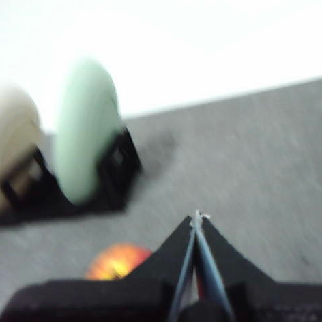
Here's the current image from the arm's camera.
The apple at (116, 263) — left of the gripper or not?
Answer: yes
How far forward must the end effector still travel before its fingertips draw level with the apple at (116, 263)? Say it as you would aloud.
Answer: one hundred five millimetres
